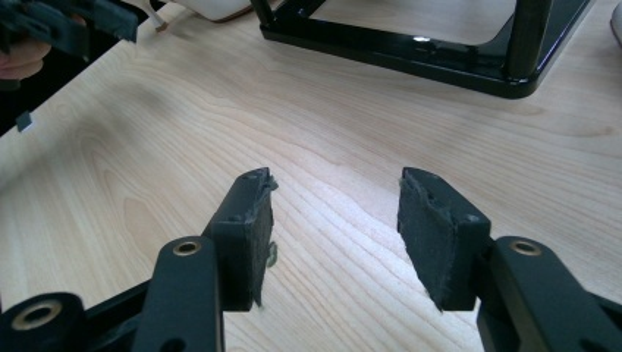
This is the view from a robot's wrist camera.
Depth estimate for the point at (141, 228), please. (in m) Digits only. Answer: 0.255
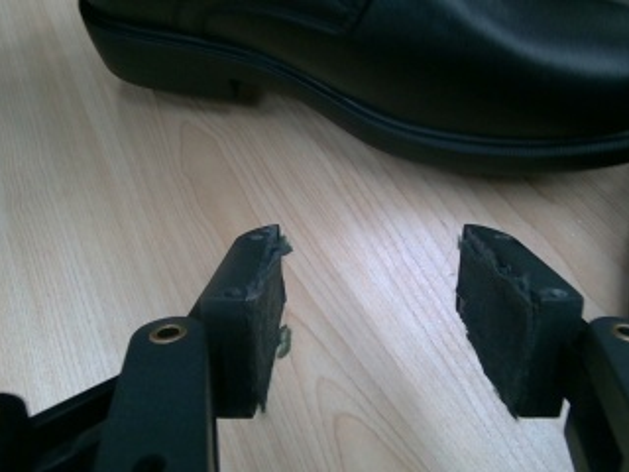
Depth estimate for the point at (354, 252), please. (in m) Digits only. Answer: 0.192
